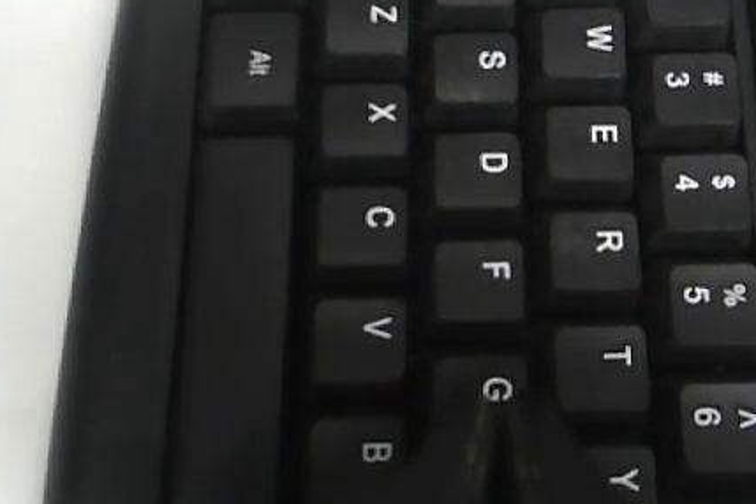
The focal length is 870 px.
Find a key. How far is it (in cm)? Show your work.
Position in the image: (251, 90)
Edges: (250, 14), (250, 129)
Size in the image = 129 - 14 = 115 px
Real size ≈ 2.1 cm
Distance = focal length · real size / size in the image = 870 · 2.1 / 115 = 15.9 cm
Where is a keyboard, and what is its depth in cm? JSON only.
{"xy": [494, 134], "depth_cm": 14.7}
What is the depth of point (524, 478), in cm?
9.1
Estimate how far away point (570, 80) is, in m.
0.15
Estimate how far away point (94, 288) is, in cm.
14.5
